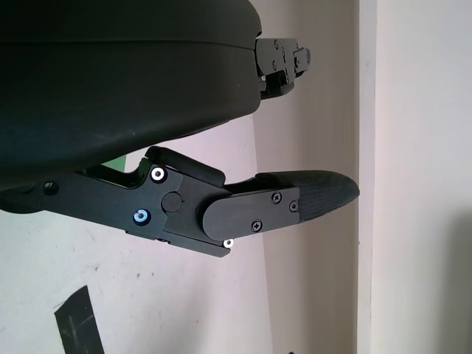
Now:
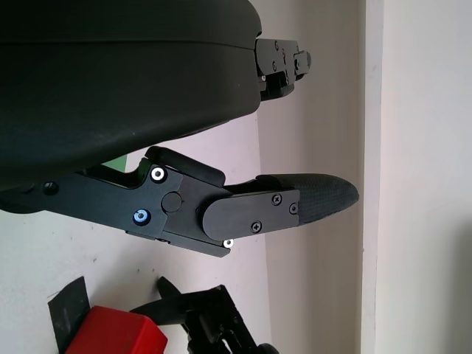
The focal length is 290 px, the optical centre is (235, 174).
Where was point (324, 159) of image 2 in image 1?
[319, 156]
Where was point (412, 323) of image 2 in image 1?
[407, 312]
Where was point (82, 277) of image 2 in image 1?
[85, 286]
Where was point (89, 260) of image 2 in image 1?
[91, 269]
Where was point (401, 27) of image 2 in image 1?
[395, 23]
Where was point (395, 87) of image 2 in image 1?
[389, 83]
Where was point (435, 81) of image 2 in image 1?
[429, 77]
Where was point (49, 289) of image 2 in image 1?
[54, 299]
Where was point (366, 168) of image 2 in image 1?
[362, 164]
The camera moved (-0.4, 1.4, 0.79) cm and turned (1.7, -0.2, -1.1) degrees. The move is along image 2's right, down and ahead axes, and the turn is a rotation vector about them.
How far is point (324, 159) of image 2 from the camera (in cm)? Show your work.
Match in image 1: (319, 156)
Lens distortion: small
Corrected for the turn = (319, 156) rotated by (-1.7, 0.2, 1.1) degrees = (320, 166)
Disparity in y = 166 - 159 = 7 px, too small to triangulate
Depth by eye ≈ 60.8 cm
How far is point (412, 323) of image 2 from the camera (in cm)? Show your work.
Match in image 1: (407, 312)
Lens distortion: small
Corrected for the turn = (407, 312) rotated by (-1.7, 0.2, 1.1) degrees = (408, 326)
Disparity in x = 408 - 412 = -4 px, too small to triangulate
Depth by eye ≈ 68.2 cm
